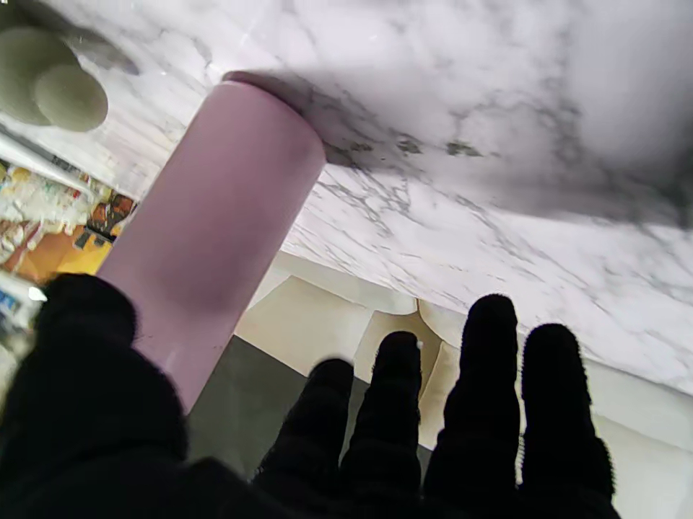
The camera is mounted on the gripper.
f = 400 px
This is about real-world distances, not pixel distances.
I want to know how far pixel [568, 119] is from pixel [243, 339].
26.8in
What is the distance between the camera and pixel [429, 133]?
6.0in
What depth would a depth sensor at the camera report for pixel [608, 57]?
3.5in
does pixel [181, 376] sit further than 3in away from the lens
Reply YES or NO.
YES
Please verify whether the lens is less than 8.8in from pixel [568, 119]. Reply YES or NO.
YES
